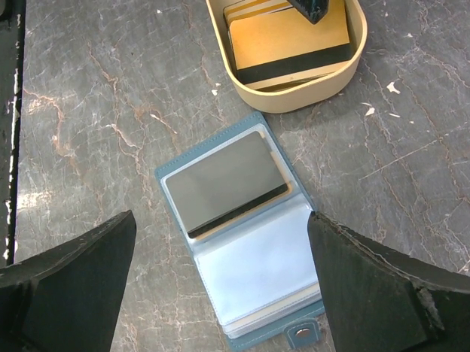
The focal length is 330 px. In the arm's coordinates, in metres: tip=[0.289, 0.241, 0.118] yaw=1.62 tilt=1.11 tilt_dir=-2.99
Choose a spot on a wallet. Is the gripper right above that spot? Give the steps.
Wallet: pixel (240, 203)
Spot straight below the gripper: (249, 231)
Gap right in the picture ≈ -0.006 m
Gap up in the picture ≈ 0.021 m
Picture right, in the arm's axes = (cos(yaw), sin(yaw)) = (cos(1.62), sin(1.62)) = (-0.049, 0.999)
Picture up, in the arm's axes = (-sin(yaw), cos(yaw)) = (-0.999, -0.049)
Move = gap right · picture right + gap up · picture up = -0.006 · (-0.049, 0.999) + 0.021 · (-0.999, -0.049) = (-0.021, -0.007) m
New position = tip + move = (0.289, 0.241) + (-0.021, -0.007) = (0.268, 0.234) m
Distance to move = √((-0.021)² + (-0.007)²) = 0.022 m
Lined up (within 0.02 m)? 0.022 ≥ 0.02, so no
